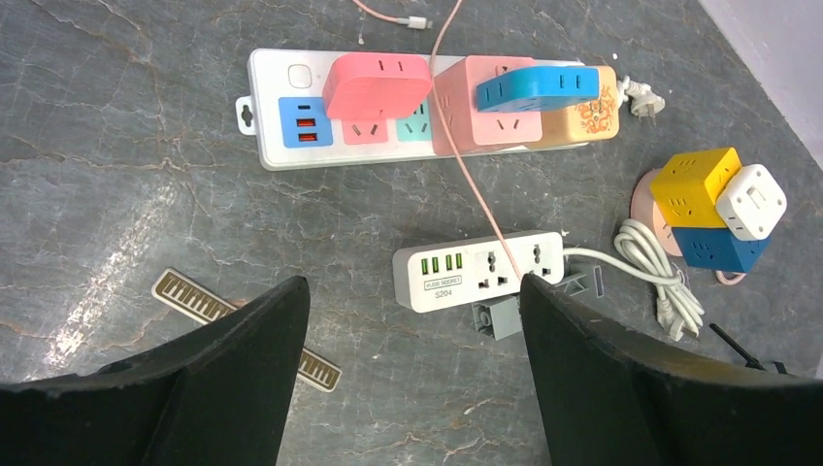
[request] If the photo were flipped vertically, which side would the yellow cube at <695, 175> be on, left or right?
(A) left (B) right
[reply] (B) right
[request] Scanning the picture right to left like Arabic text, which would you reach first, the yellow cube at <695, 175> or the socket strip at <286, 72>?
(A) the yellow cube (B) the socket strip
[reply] (A) the yellow cube
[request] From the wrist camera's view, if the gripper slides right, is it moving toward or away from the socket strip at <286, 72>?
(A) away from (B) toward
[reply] (A) away from
